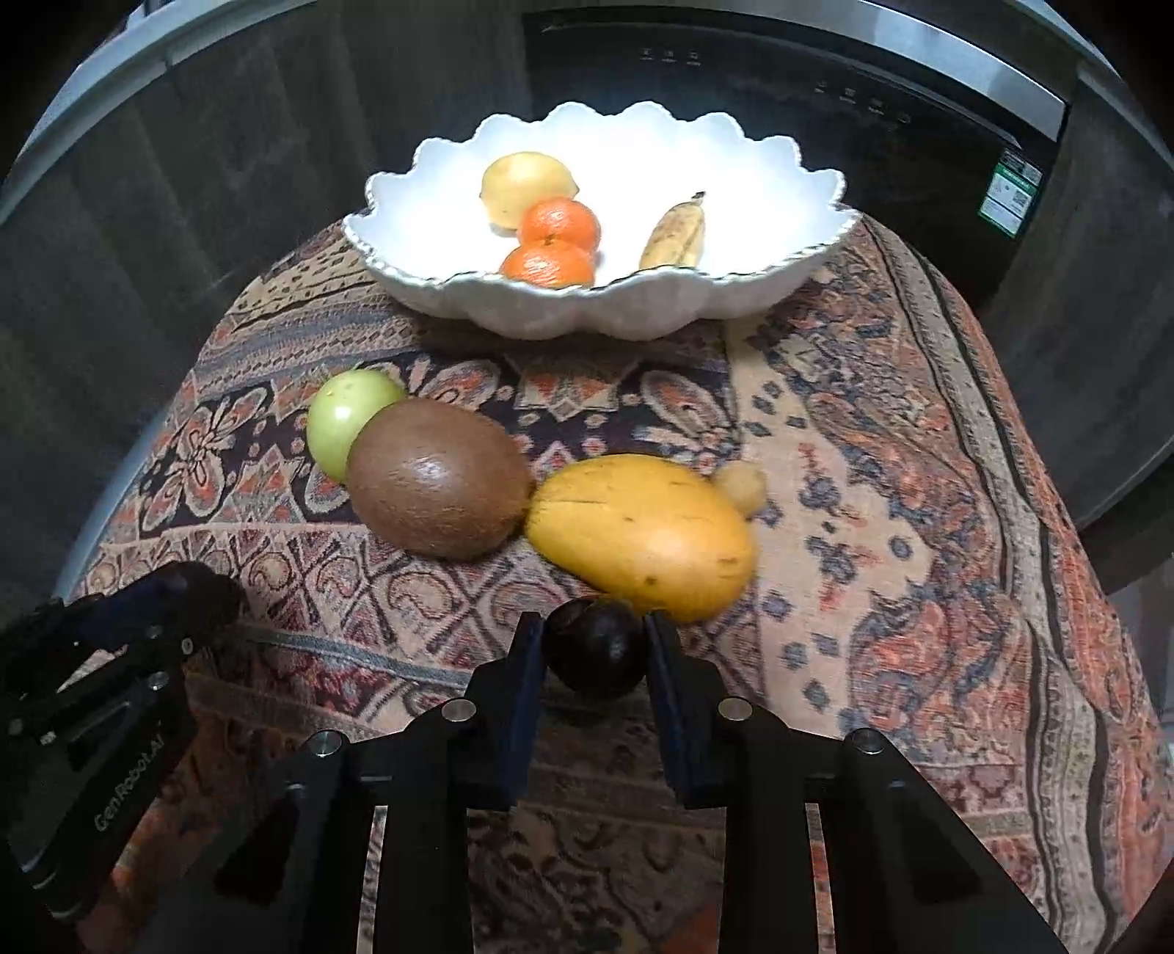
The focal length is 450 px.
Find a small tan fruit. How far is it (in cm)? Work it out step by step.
Location: (742, 487)
Endpoints: (725, 464), (765, 505)
Size in pixels = sqrt((765 - 725)**2 + (505 - 464)**2) = 57 px
True size ~ 2.1 cm
Distance = focal length * true size / size in pixels = 450 * 2.1 / 57 = 16.6 cm
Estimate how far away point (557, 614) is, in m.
0.113
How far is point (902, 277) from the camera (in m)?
0.238
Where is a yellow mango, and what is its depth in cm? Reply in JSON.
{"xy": [646, 535], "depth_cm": 12.7}
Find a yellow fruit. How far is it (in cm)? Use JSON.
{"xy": [525, 187], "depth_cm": 22.1}
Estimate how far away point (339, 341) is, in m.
0.224
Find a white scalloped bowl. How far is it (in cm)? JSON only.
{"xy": [771, 183], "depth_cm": 22.2}
